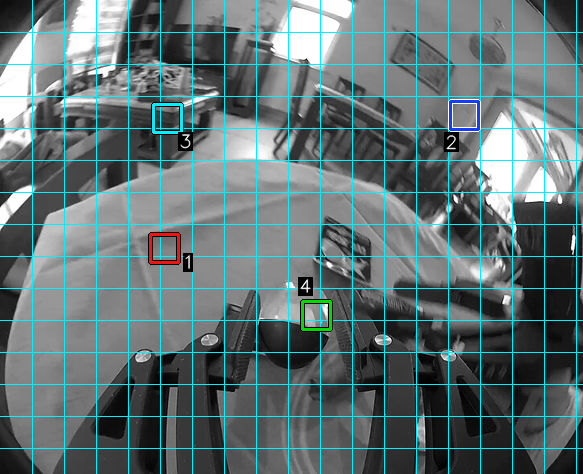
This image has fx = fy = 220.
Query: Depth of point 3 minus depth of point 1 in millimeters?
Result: 939
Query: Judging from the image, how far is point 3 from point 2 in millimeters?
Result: 3580
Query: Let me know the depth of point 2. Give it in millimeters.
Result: 2144
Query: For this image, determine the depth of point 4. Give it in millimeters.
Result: 115
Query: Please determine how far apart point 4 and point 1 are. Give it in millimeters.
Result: 119
